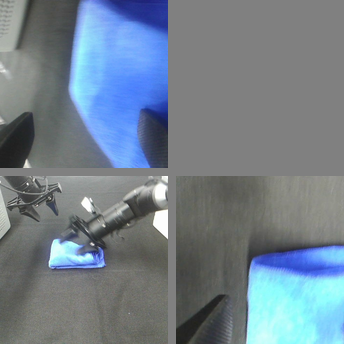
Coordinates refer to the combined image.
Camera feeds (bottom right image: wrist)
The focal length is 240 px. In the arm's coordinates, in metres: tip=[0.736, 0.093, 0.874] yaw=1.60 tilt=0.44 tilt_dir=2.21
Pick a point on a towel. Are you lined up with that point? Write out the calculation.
Towel: pixel (314, 308)
Spot straight below the gripper: (235, 262)
Offset right in the picture ≈ 0.072 m
Offset up in the picture ≈ -0.044 m
Picture right, in the arm's axes = (cos(yaw), sin(yaw)) = (cos(1.60), sin(1.60)) = (-0.029, 1.000)
Picture up, in the arm's axes = (-sin(yaw), cos(yaw)) = (-1.000, -0.029)
Move = offset right * picture right + offset up * picture up = 0.072 * (-0.029, 1.000) + (-0.044) * (-1.000, -0.029) = (0.042, 0.073) m
Goal = tip + move = (0.736, 0.093) + (0.042, 0.073) = (0.778, 0.166) m
Length of the move = sqrt(0.042^2 + 0.073^2) = 0.084 m
Lined up (within 0.02 m)? 0.084 >= 0.02, so no
